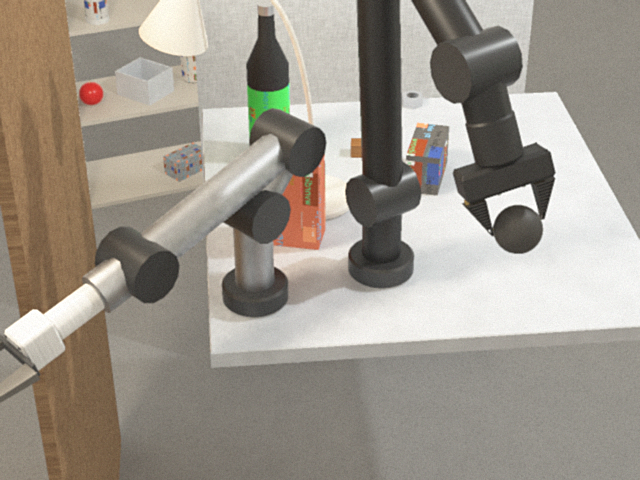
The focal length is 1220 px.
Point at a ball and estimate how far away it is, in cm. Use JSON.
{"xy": [518, 229], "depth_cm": 160.1}
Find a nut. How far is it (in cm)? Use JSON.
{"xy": [412, 99], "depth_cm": 240.5}
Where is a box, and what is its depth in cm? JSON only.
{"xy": [429, 155], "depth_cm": 211.0}
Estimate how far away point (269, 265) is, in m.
1.841
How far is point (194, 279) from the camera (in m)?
3.439
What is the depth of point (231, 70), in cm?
267.2
